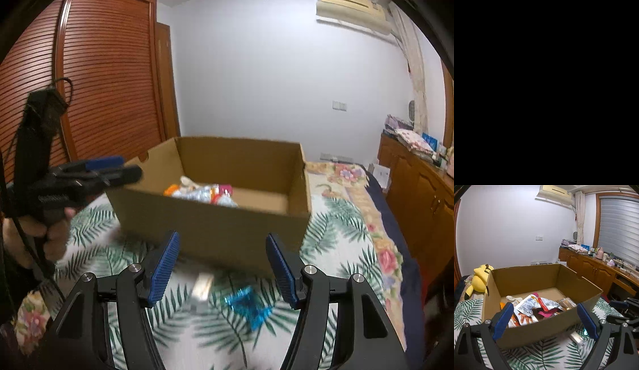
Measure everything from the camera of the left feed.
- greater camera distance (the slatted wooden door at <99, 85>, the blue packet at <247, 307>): the slatted wooden door
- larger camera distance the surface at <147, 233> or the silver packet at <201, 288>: the surface at <147, 233>
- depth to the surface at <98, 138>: 72 cm
